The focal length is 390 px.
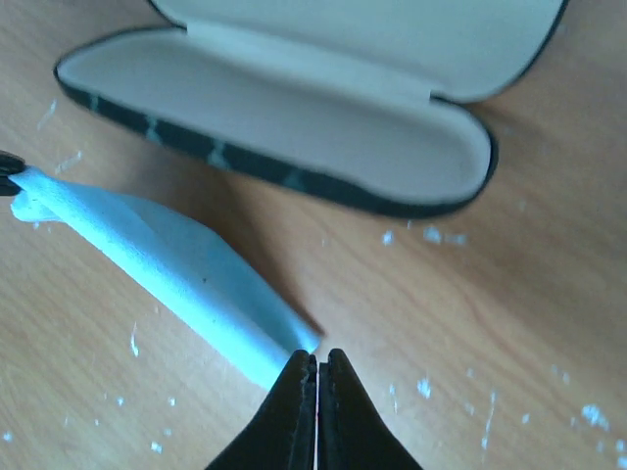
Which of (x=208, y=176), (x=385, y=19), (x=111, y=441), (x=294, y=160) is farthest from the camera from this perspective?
(x=111, y=441)

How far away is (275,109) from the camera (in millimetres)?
131

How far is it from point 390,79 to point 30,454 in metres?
0.28

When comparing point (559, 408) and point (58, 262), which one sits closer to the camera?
point (559, 408)

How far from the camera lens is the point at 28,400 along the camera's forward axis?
21.6 centimetres

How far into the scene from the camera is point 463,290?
0.464 feet

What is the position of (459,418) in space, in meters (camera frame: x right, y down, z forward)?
(0.055, 0.070, 0.144)

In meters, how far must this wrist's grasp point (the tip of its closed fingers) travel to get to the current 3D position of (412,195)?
0.05

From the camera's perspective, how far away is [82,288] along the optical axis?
0.20 meters

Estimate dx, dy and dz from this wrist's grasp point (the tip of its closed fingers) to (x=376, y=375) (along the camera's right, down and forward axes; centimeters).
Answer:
(2.4, 2.4, 5.7)

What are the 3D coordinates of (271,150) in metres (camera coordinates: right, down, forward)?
(-0.012, -0.024, 0.111)

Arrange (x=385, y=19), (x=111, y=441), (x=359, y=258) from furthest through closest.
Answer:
(x=111, y=441)
(x=359, y=258)
(x=385, y=19)

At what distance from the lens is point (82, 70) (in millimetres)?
136

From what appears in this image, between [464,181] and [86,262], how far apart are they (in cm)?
18.7

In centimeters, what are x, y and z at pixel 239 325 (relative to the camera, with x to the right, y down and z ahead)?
(-2.5, 3.1, 13.1)

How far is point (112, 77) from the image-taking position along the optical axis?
135 millimetres

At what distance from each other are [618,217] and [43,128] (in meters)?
0.26

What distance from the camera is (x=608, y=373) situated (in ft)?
0.42

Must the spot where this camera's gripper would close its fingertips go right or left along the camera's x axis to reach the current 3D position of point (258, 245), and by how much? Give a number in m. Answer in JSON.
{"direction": "left", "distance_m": 0.025}

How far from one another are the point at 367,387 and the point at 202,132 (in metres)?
0.12

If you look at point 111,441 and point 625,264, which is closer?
point 625,264

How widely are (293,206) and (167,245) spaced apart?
53 mm

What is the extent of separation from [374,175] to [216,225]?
91 millimetres

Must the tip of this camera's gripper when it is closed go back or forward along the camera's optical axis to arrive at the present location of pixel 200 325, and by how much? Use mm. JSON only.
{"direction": "forward", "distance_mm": 30}

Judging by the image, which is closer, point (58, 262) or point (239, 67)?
point (239, 67)

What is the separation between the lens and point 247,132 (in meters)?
0.12

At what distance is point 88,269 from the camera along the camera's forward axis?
0.651 feet
